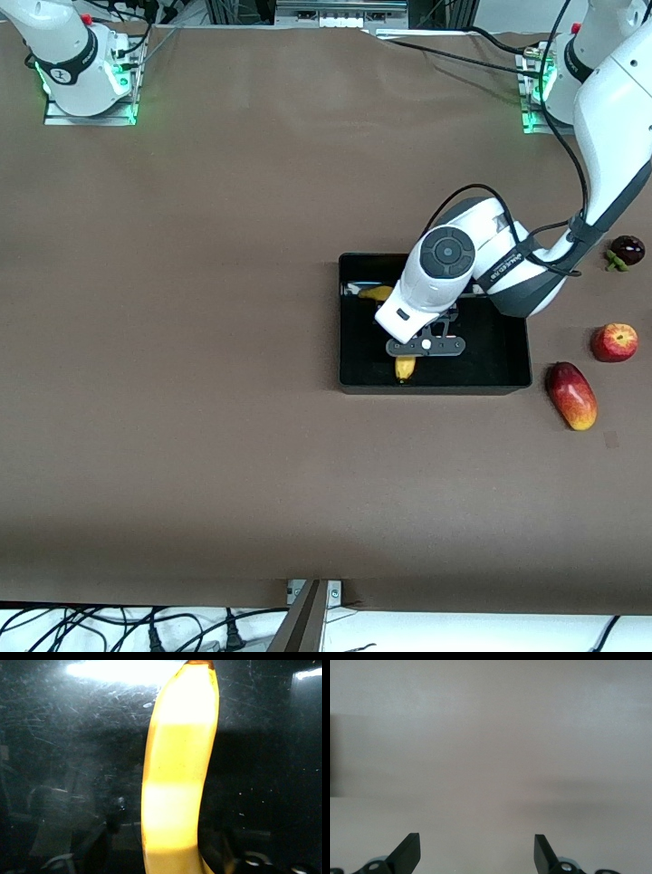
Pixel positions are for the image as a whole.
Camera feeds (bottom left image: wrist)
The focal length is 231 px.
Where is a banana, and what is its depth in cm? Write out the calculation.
Location: (178, 782)
Edges: (143, 771), (207, 771)
Apparent size = 207 - 143 = 64 px
True size ≈ 3.4 cm
Depth = focal length · true size / apparent size = 231 · 3.4 / 64 = 12.3 cm
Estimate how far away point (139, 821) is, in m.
0.16
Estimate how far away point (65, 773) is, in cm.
15.3
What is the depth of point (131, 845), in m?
0.17
